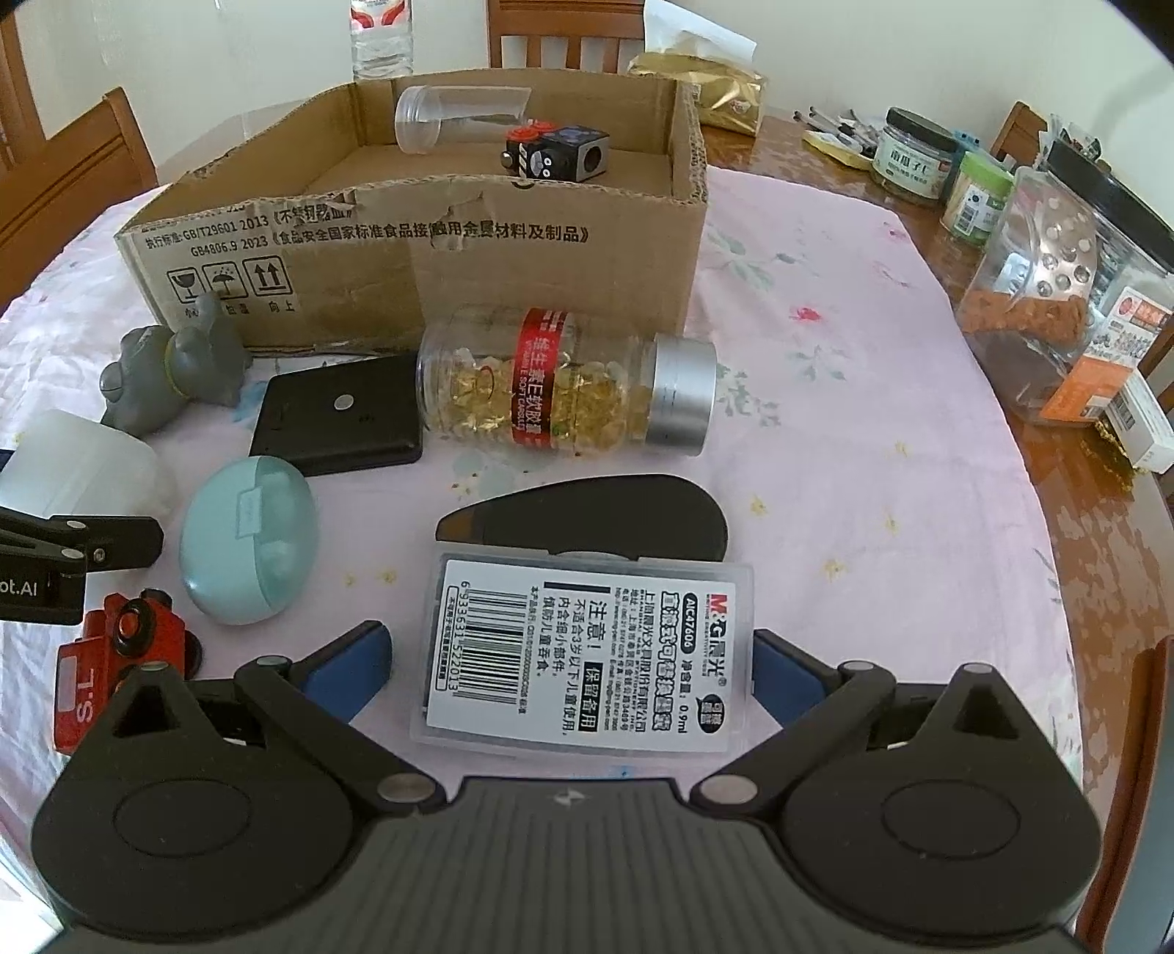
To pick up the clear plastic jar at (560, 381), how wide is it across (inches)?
1.7 inches
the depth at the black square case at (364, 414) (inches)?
7.4 inches
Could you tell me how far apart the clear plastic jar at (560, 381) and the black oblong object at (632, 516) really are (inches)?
1.8 inches
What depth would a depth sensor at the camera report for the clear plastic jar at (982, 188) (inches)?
11.4 inches
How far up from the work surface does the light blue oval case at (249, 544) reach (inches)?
0.8 inches
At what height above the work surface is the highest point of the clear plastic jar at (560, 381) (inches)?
1.7 inches
